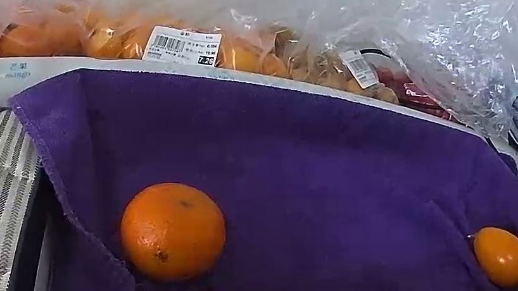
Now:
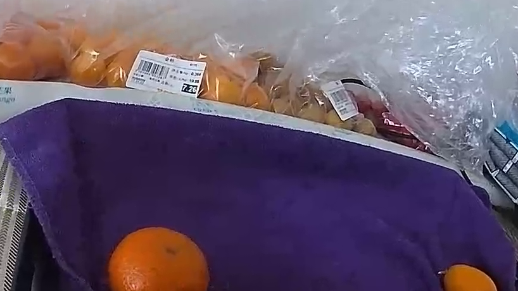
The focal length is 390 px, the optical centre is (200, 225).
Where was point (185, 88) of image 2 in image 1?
[201, 60]
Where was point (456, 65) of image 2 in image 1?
[474, 31]
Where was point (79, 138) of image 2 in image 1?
[94, 106]
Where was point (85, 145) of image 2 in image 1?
[100, 112]
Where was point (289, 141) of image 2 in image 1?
[307, 106]
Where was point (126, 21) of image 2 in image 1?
out of view
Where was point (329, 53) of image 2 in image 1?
[346, 23]
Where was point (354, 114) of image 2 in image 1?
[374, 82]
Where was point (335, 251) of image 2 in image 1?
[359, 214]
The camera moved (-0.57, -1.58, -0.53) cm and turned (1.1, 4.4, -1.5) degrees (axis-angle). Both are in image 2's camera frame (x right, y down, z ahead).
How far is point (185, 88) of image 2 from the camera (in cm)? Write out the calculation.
Match in image 1: (201, 60)
Lens distortion: too large to triangulate
Depth ≈ 28.6 cm
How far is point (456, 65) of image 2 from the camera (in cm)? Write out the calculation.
Match in image 1: (474, 31)
Lens distortion: too large to triangulate
Depth ≈ 29.2 cm
